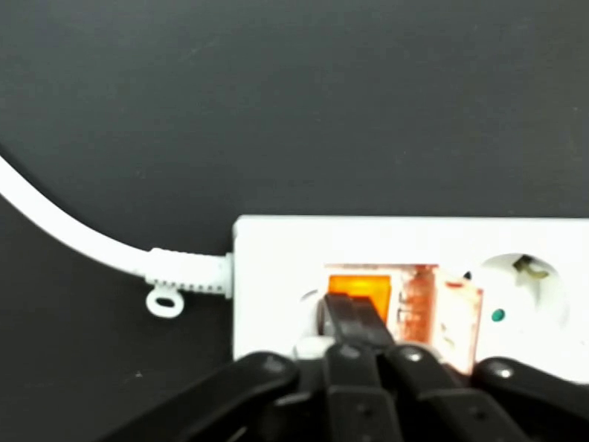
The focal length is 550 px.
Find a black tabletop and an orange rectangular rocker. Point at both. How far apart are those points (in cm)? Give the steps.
Black tabletop: pixel (443, 111), depth ≈ 19.2 cm
Orange rectangular rocker: pixel (368, 286), depth ≈ 18.2 cm
Difference across the image ≈ 6.7 cm
Depth difference = 19.2 - 18.2 = 1.0 cm
Straight-line distance = sqrt(difference across the image^2 + depth difference^2) = sqrt(6.7^2 + 1.0^2) = 6.8 cm
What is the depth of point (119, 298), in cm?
20.6
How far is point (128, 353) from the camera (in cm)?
21.2
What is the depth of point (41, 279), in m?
0.20
